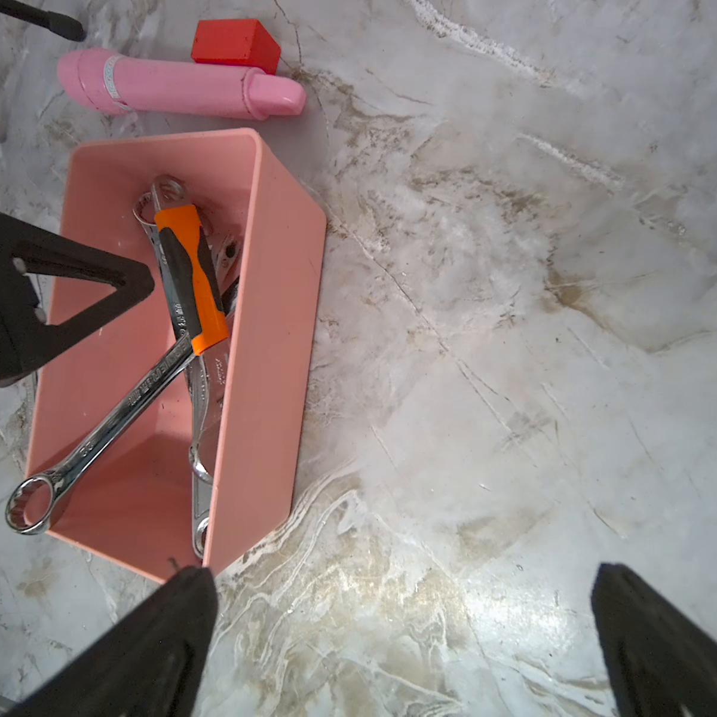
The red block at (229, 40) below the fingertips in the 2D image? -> No.
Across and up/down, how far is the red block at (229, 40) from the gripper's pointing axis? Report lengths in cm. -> Move 13.2 centimeters to the left and 14.9 centimeters up.
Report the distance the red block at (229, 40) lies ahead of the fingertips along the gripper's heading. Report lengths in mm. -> Close to 296 millimeters.
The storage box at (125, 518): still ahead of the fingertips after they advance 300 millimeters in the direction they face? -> No
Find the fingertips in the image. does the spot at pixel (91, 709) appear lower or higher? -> The spot at pixel (91, 709) is lower in the image.
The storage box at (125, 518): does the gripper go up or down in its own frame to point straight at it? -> Move down.
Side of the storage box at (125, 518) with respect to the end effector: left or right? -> For the storage box at (125, 518), it's left.
